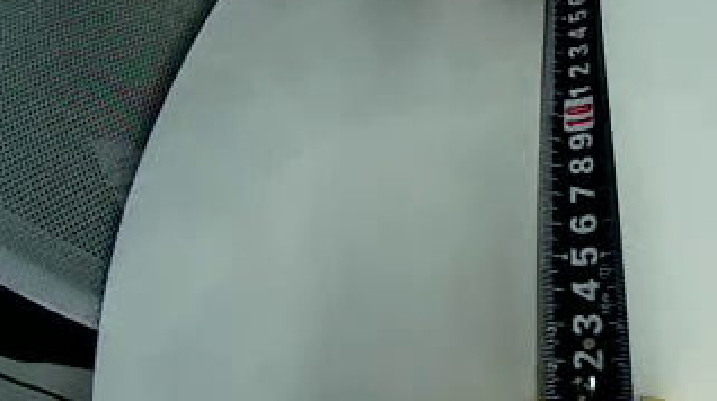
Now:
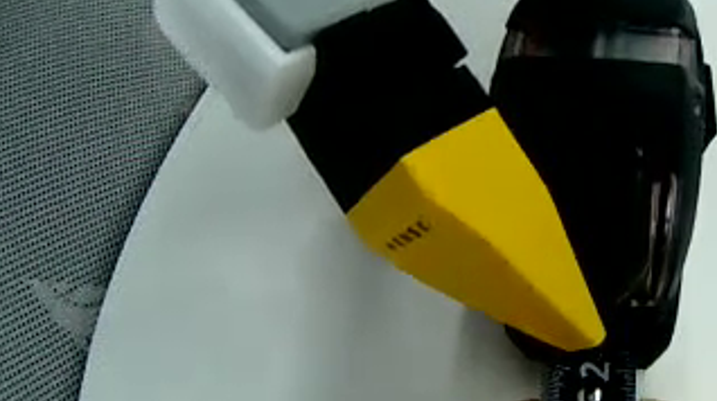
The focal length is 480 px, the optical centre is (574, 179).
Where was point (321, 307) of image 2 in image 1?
out of view
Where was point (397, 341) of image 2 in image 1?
out of view
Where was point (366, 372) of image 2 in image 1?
[422, 18]
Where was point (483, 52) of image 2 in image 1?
out of view
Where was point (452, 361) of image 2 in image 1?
out of view
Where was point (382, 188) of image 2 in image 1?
out of view
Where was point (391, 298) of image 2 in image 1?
out of view
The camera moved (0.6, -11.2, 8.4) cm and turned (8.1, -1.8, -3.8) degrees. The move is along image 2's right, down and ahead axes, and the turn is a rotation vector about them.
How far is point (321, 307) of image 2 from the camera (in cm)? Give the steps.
Match in image 1: out of view, so can't triangulate
Estimated depth ≈ 14.9 cm
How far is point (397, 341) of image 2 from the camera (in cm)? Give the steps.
Match in image 1: out of view, so can't triangulate
Estimated depth ≈ 14.1 cm
